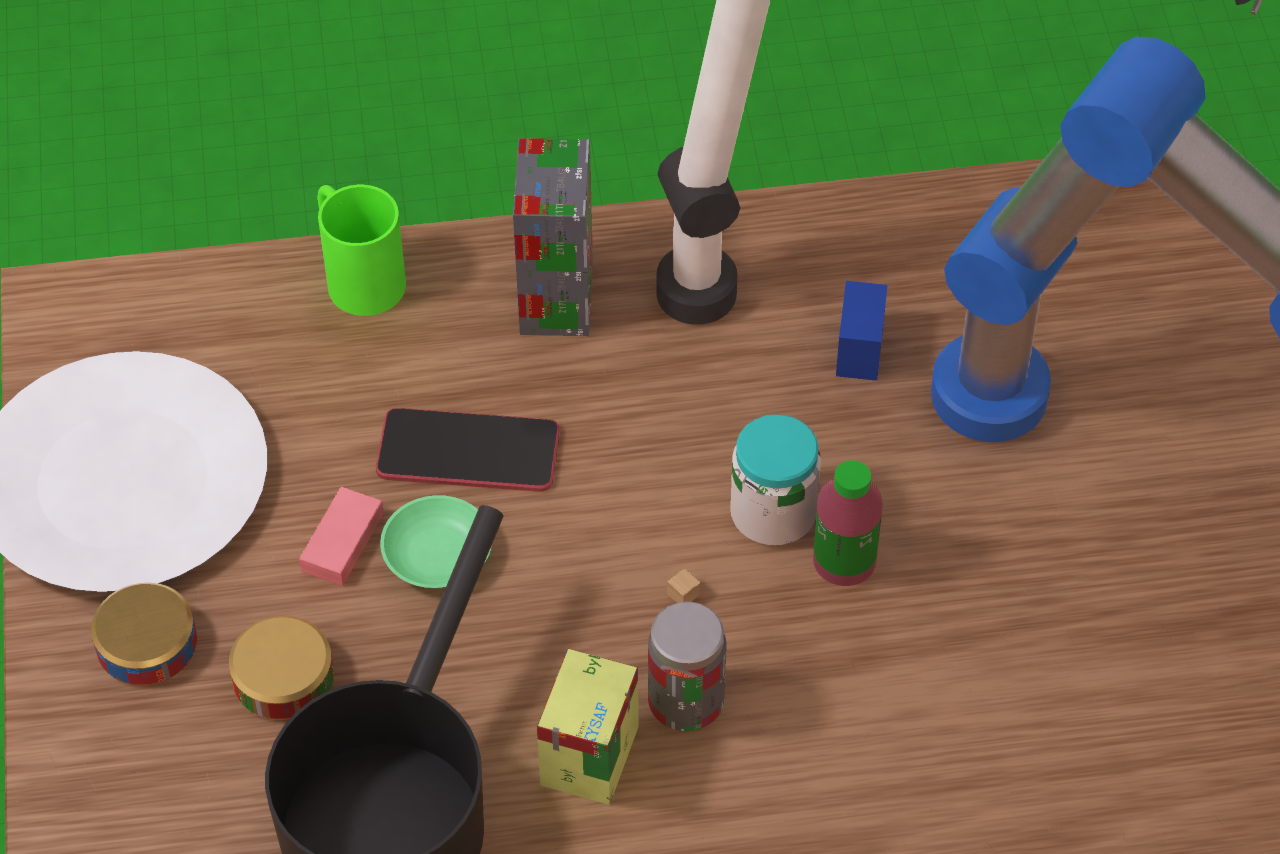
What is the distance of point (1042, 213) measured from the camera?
2.340 meters

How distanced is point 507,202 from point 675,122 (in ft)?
0.804

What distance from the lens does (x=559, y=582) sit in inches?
98.27

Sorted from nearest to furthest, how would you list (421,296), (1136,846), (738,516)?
(1136,846) < (738,516) < (421,296)

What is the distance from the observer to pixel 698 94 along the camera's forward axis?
2.463 m

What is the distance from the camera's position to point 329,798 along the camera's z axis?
2367 mm

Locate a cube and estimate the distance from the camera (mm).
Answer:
[683,587], 2468 mm

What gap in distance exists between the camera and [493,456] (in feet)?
8.415

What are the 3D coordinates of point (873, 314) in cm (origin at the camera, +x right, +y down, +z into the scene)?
(20.9, -10.1, 259.7)

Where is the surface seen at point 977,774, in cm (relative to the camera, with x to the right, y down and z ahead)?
(27.7, 28.5, 238.4)

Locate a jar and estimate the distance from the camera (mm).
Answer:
(775,480), 2439 mm

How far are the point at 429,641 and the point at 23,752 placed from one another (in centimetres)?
35.7

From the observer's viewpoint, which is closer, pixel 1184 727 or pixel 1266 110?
pixel 1184 727

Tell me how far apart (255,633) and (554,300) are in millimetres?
421

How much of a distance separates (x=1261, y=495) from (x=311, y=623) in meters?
0.834

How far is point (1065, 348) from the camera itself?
2.645 metres

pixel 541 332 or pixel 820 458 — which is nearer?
pixel 820 458

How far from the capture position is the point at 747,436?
2.464 metres

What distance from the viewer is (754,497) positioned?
246.2cm
